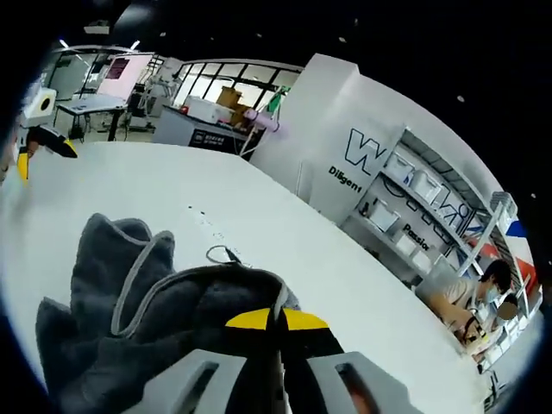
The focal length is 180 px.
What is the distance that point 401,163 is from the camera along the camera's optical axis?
5.093 ft

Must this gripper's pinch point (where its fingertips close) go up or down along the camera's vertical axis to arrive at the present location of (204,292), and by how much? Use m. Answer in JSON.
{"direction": "down", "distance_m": 0.023}

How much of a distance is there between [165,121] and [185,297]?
2882 millimetres

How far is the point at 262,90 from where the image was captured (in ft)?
11.458

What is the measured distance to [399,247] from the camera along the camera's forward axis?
5.256 feet

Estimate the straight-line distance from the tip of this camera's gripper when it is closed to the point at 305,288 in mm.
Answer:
242

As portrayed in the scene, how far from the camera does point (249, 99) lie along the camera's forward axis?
369.0 cm

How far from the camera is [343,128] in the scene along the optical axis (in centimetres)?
229.5

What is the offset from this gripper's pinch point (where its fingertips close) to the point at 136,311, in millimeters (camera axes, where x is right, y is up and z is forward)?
(-161, -42, 6)

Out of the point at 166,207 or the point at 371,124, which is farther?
the point at 371,124

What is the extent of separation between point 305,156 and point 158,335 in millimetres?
2774

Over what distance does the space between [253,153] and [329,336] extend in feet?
10.466

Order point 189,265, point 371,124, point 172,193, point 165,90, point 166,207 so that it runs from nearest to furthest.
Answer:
1. point 189,265
2. point 166,207
3. point 172,193
4. point 371,124
5. point 165,90

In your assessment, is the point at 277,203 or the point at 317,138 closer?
the point at 277,203

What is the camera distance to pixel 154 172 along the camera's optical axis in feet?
1.396

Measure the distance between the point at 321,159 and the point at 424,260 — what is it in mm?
1949

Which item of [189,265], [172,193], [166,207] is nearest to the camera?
[189,265]

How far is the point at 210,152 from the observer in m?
0.856

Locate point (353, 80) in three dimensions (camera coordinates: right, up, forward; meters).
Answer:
(1.229, 2.252, 2.055)

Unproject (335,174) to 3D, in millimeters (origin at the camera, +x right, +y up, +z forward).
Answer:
(853, 669, 2442)

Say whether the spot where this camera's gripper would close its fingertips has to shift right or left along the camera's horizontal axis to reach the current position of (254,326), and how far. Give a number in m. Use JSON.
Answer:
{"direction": "left", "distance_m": 0.022}

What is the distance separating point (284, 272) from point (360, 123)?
2657 millimetres

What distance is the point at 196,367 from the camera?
4.7cm

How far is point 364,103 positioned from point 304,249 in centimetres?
274.1

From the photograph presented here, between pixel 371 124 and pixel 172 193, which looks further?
pixel 371 124

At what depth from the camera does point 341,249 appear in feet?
2.043

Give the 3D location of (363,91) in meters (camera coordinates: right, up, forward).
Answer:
(1.349, 2.006, 2.035)
